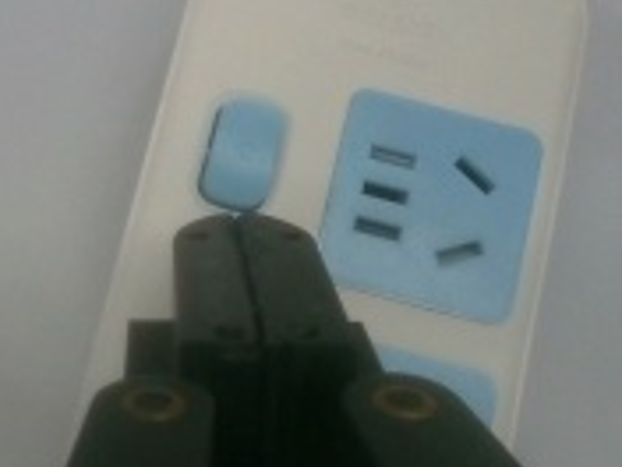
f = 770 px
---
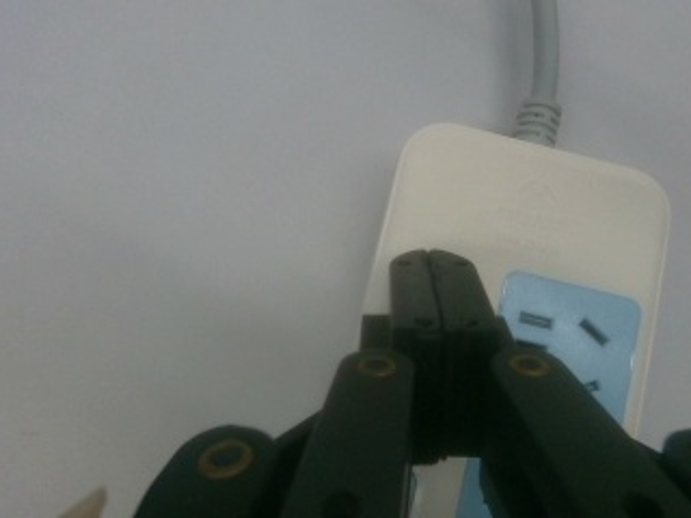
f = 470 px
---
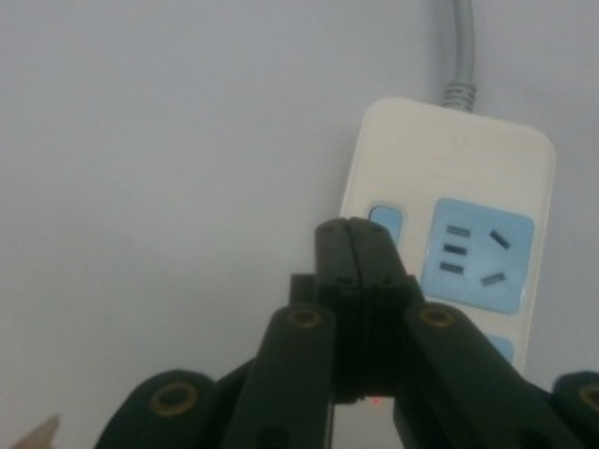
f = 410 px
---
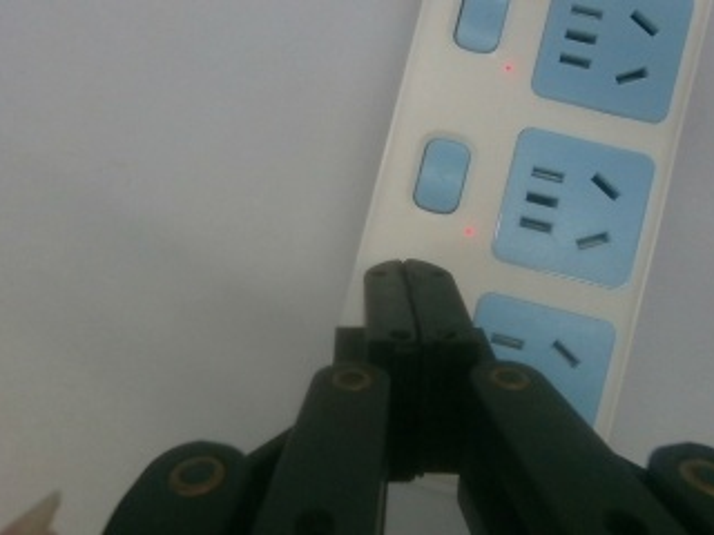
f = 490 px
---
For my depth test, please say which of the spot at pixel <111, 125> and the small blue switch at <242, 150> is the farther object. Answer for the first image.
Looks like the spot at pixel <111, 125>.
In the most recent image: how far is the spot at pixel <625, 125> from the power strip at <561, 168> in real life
1.9 cm
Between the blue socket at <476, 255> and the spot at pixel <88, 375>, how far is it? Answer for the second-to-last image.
Somewhere around 15.5 cm.
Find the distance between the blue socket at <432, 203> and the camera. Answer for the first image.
Close to 13.5 cm.
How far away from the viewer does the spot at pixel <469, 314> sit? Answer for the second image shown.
7.7 cm from the camera.
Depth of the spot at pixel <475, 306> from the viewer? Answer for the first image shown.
Close to 13.4 cm.
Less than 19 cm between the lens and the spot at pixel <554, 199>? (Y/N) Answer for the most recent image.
Y
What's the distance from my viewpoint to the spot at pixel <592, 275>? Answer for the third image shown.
Maybe 16.2 cm.
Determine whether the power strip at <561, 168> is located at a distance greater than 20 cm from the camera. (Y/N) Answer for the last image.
N
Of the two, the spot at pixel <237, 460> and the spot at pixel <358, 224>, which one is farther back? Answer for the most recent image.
The spot at pixel <358, 224> is more distant.
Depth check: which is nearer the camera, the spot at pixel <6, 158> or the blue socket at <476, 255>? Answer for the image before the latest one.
The blue socket at <476, 255>, it seems.
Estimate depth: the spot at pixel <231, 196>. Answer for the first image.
It's 12.9 cm away.
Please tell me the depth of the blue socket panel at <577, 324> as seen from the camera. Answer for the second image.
I'd say 10.8 cm.
